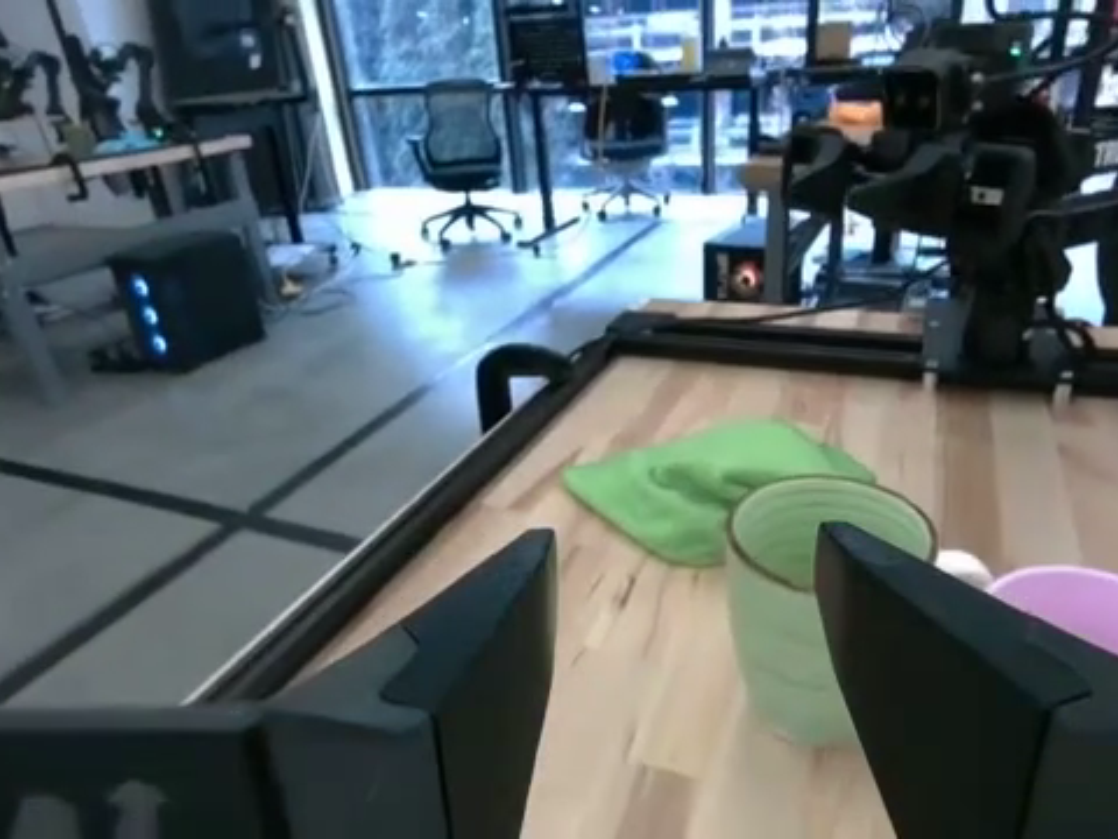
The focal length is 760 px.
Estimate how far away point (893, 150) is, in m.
0.539
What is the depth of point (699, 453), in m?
0.513
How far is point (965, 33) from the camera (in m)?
0.542
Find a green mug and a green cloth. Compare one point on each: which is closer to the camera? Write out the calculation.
Green mug: at (779, 513), depth ≈ 36.1 cm
Green cloth: at (664, 490), depth ≈ 49.9 cm
Depths: 36.1 < 49.9
Closer to the camera: green mug
